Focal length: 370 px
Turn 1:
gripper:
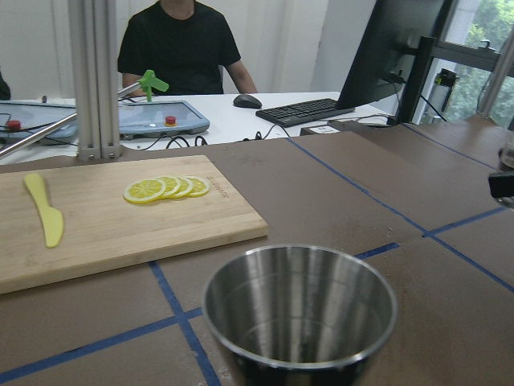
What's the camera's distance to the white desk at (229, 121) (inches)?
47.7 inches
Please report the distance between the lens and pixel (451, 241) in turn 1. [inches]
22.1 inches
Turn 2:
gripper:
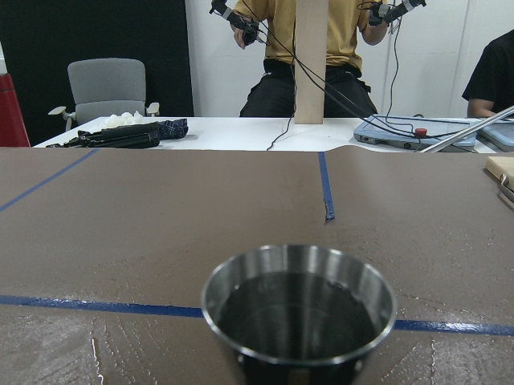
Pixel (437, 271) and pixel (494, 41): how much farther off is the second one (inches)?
45.6 inches
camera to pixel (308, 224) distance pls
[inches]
16.2 inches
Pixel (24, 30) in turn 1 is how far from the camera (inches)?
80.4 inches
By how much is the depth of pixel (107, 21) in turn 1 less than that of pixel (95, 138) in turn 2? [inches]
15.2 inches
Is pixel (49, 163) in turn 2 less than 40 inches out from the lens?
yep
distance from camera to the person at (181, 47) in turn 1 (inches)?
63.7 inches
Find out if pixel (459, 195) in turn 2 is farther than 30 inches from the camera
nope
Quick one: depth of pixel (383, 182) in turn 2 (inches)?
20.2 inches
